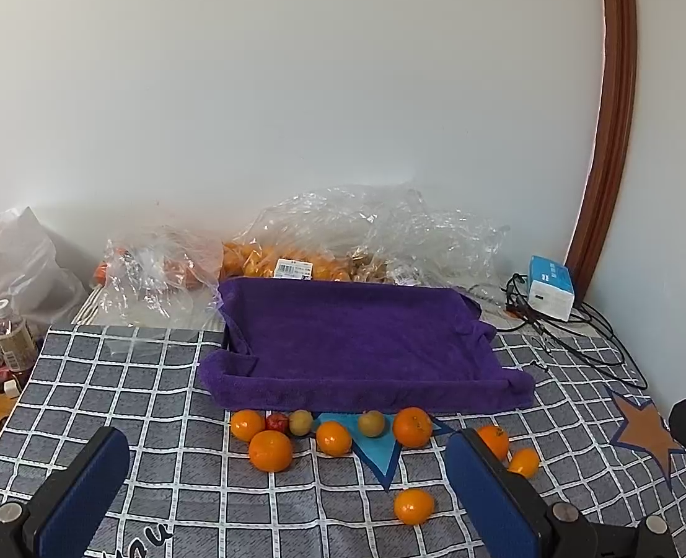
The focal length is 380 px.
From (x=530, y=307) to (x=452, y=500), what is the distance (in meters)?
0.437

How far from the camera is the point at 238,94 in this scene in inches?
21.77

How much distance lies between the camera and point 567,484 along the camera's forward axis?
0.311 metres

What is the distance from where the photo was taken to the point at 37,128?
495 mm

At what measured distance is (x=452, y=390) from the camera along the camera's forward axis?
1.269ft

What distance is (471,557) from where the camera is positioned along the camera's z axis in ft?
0.799

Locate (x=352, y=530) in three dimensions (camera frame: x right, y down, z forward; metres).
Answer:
(0.014, 0.201, 0.261)

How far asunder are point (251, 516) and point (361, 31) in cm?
66.7

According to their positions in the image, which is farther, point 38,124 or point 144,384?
point 38,124

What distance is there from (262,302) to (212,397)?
18.2 centimetres

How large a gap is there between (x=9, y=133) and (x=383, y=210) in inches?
28.82

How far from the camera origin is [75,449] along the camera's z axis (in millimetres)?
267

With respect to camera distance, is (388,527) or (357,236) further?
(357,236)

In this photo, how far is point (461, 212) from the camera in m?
0.634

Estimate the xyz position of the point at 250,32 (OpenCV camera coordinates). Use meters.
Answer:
(-0.130, -0.401, 0.507)

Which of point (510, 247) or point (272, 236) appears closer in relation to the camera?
point (272, 236)

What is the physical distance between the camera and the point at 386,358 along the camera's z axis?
0.460 metres

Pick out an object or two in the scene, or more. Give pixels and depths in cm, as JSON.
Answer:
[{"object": "purple-lined tray", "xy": [356, 338], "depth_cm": 48.8}]
